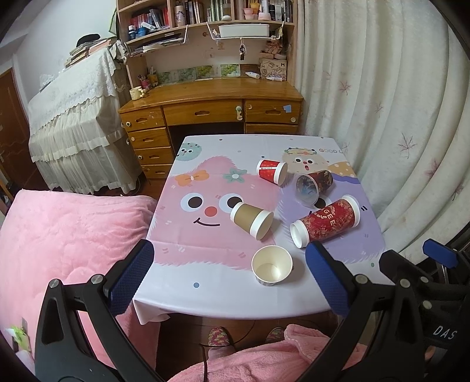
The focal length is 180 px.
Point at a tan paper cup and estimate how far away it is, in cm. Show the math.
Position in the image: (253, 219)
Endpoints: (236, 204), (269, 229)
Size in the image = sqrt((269 - 236)^2 + (229 - 204)^2) = 41 px
True size: about 9.9 cm
Depth = focal length * true size / size in the image = 180 * 9.9 / 41 = 43.5 cm
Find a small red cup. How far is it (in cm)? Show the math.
Position in the image: (272, 171)
Endpoints: (256, 168), (286, 175)
Size in the image = sqrt((286 - 256)^2 + (175 - 168)^2) = 31 px
True size: about 9.2 cm
Depth = focal length * true size / size in the image = 180 * 9.2 / 31 = 53.4 cm
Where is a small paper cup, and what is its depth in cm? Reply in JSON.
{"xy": [272, 269], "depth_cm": 37.1}
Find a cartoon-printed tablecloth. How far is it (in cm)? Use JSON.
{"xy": [206, 297], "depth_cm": 33.6}
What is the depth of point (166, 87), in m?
1.22
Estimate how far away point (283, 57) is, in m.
1.07
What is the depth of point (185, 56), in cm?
118.2
